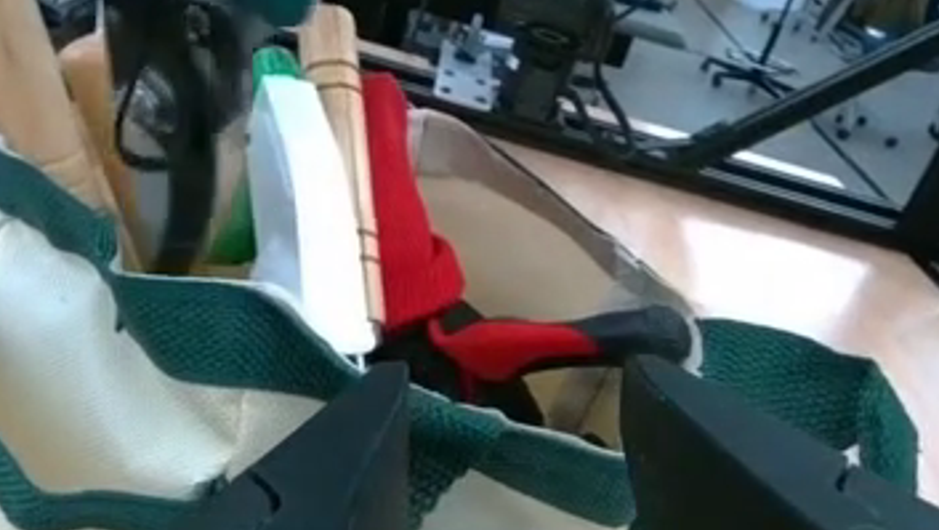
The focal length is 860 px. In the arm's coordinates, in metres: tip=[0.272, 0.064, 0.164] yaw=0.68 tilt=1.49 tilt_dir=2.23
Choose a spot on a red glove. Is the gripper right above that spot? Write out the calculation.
Red glove: pixel (410, 257)
Where the gripper would land: below the image
Offset right in the image ≈ -0.005 m
Offset up in the image ≈ 0.132 m
Image right, in the arm's axes = (cos(yaw), sin(yaw)) = (cos(0.68), sin(0.68)) = (0.778, 0.629)
Image up, in the arm's axes = (-sin(yaw), cos(yaw)) = (-0.629, 0.778)
Move = offset right × image right + offset up × image up = -0.005 × (0.778, 0.629) + 0.132 × (-0.629, 0.778) = (-0.087, 0.100) m
New position = tip + move = (0.272, 0.064) + (-0.087, 0.100) = (0.185, 0.164) m
Length of the move = √((-0.087)² + 0.100²) = 0.133 m
Lined up (within 0.02 m)? 0.133 ≥ 0.02, so no
